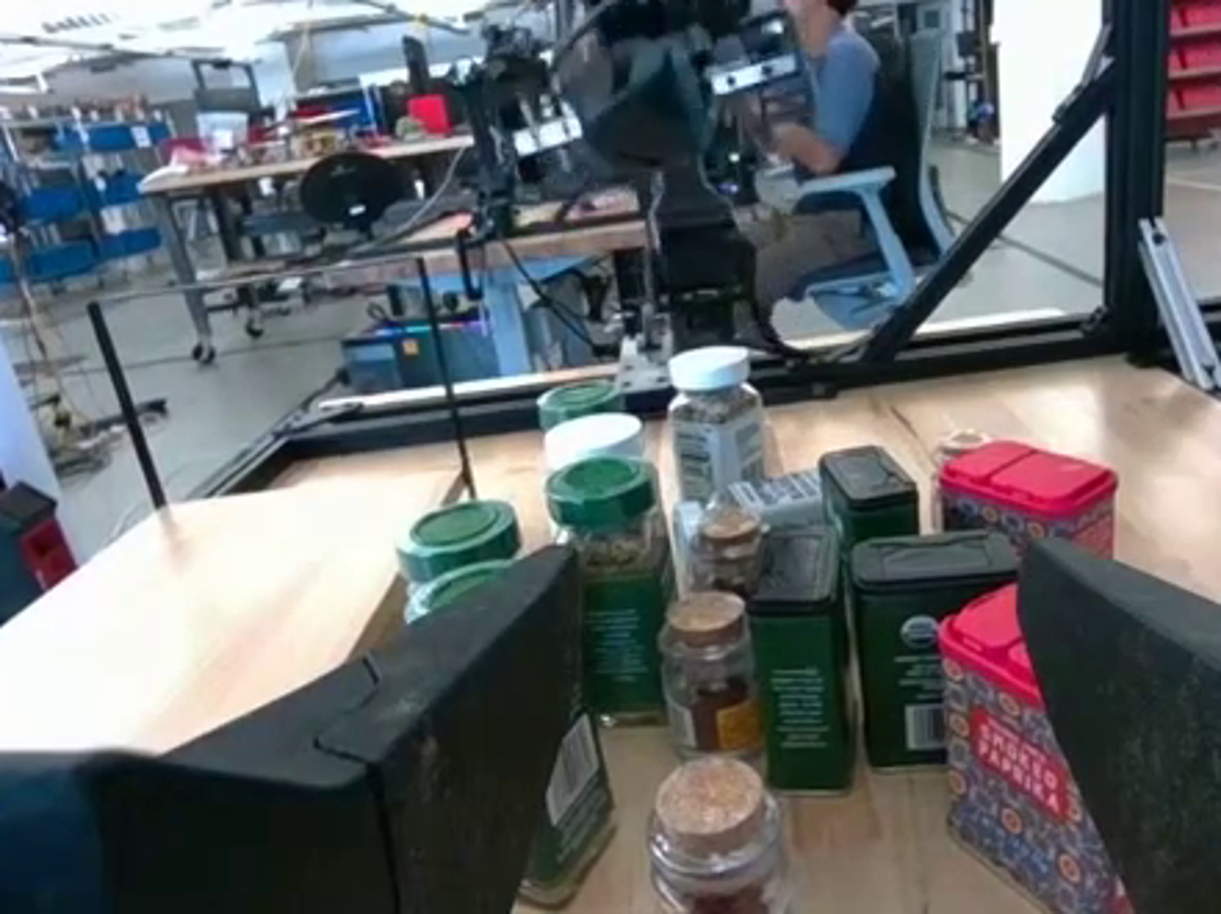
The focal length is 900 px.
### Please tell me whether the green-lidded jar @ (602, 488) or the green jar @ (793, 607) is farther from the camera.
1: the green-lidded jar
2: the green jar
1

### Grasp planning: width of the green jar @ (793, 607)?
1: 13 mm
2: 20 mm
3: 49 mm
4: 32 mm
4

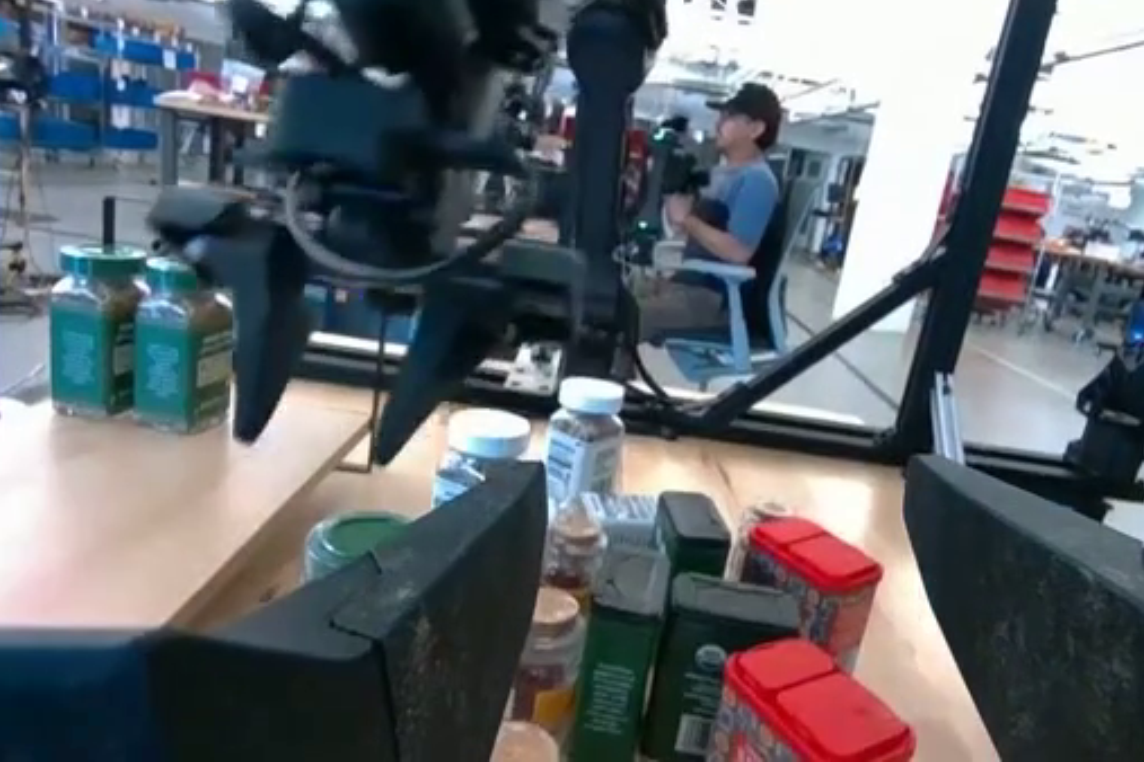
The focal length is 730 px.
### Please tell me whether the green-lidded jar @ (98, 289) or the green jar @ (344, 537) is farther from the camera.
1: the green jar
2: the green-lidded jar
2

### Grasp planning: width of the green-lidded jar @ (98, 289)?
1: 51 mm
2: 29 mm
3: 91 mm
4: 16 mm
1

